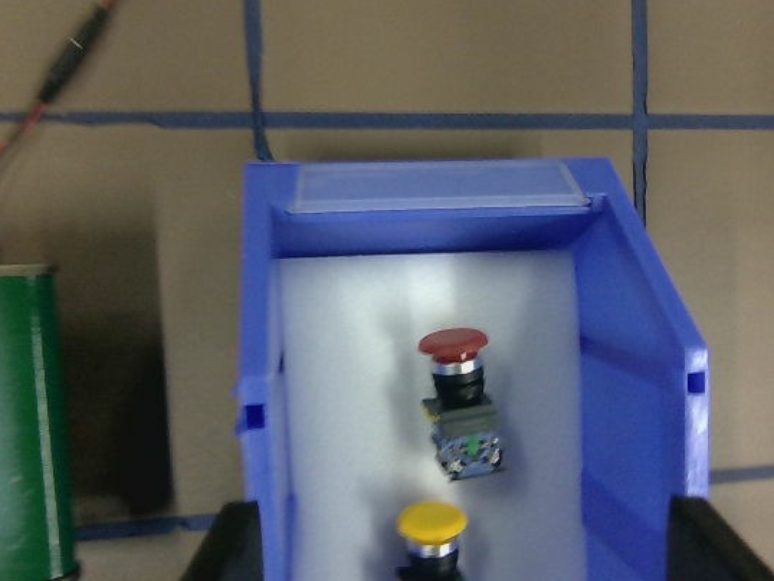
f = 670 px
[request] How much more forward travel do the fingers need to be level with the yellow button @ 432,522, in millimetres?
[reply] 196 mm
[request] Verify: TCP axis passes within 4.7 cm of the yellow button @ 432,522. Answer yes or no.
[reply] no
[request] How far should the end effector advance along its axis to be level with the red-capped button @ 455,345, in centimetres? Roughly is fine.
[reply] 19 cm
